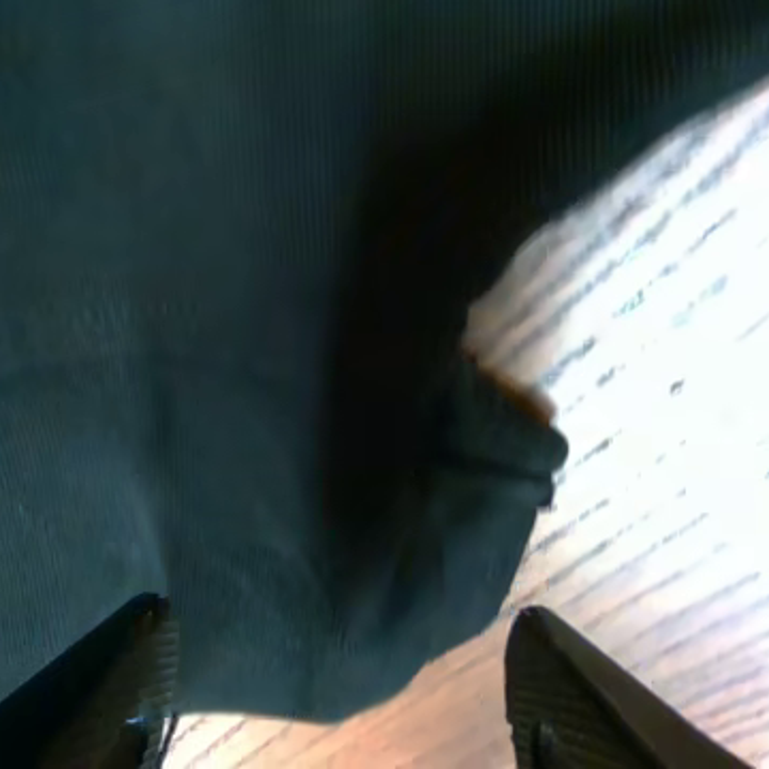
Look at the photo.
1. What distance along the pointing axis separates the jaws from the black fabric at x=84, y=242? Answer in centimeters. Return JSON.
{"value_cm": 3}
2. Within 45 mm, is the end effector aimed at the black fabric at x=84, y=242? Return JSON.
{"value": false}
